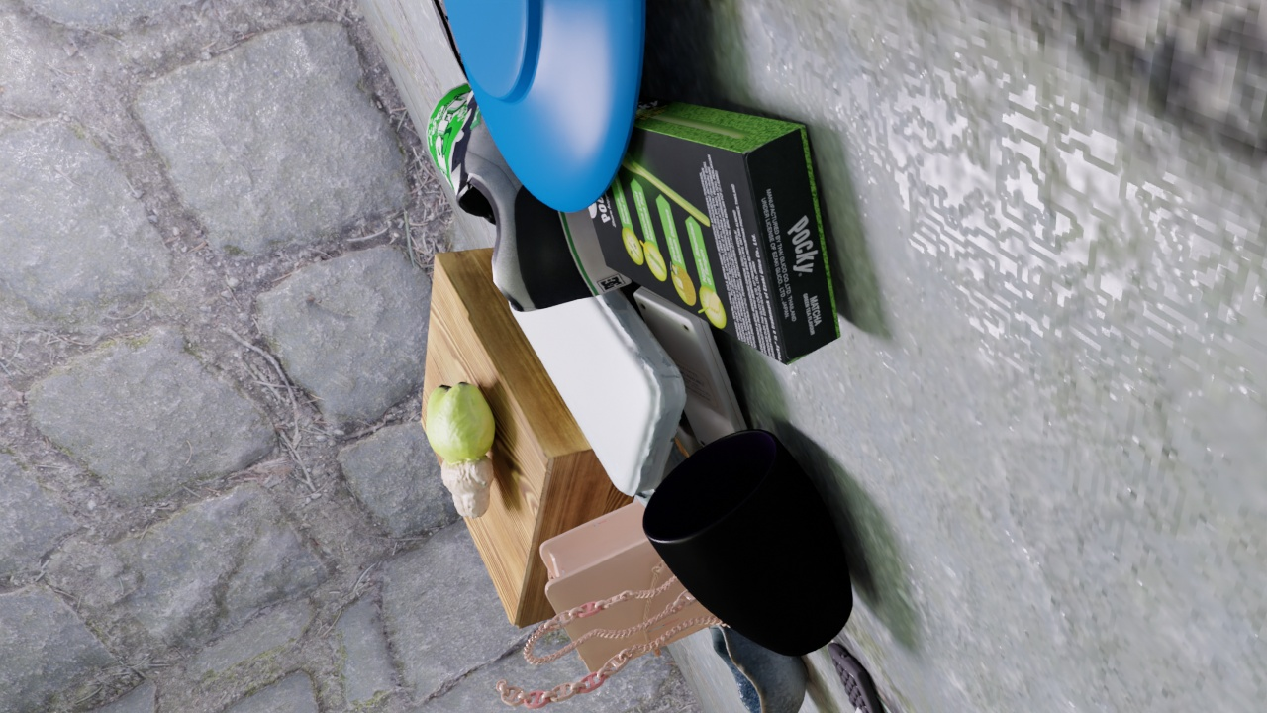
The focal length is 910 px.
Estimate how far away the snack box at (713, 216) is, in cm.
36.8
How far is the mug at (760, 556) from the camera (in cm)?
48.6
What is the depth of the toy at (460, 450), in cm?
76.2
